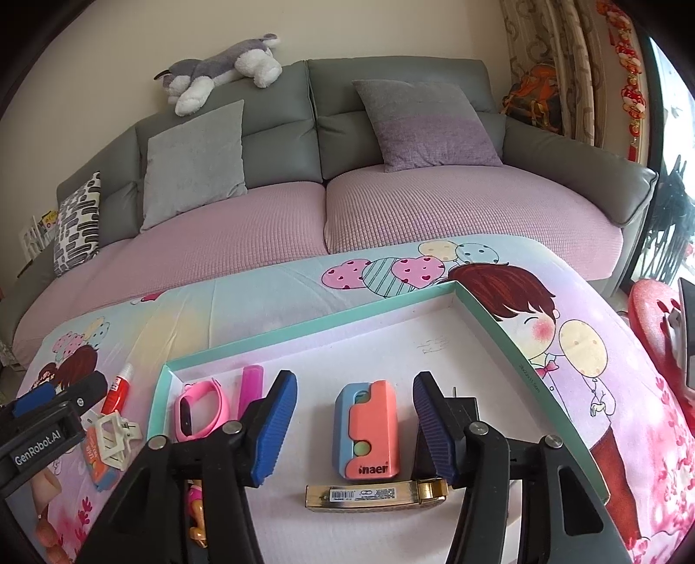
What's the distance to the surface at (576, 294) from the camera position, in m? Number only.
0.229

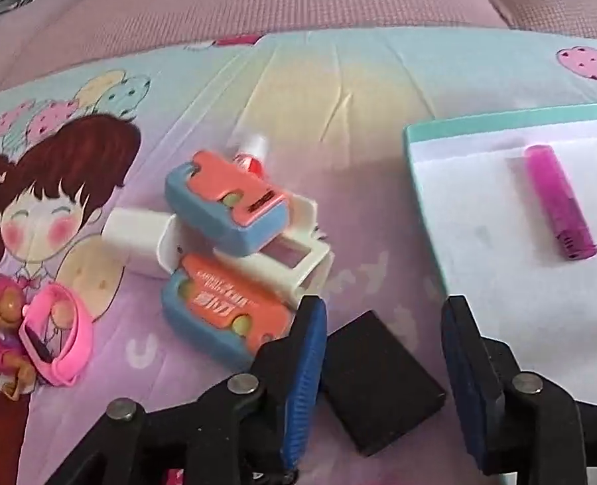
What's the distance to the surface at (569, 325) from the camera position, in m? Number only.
0.166

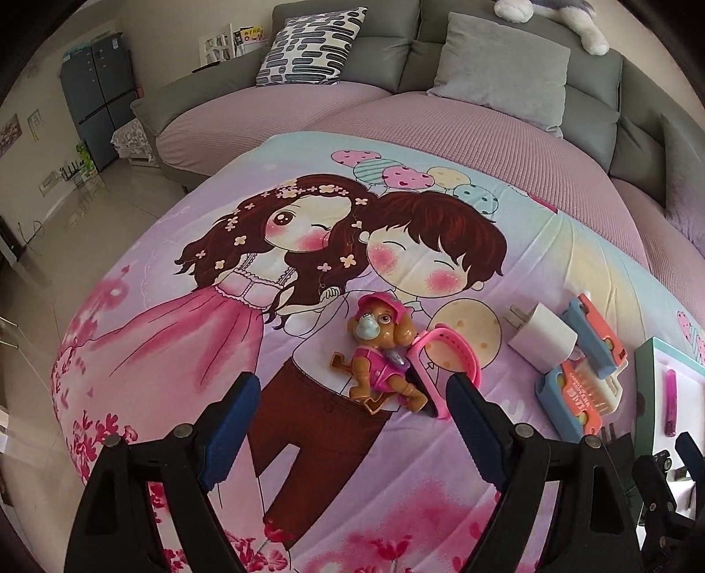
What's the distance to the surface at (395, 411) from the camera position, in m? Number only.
0.164

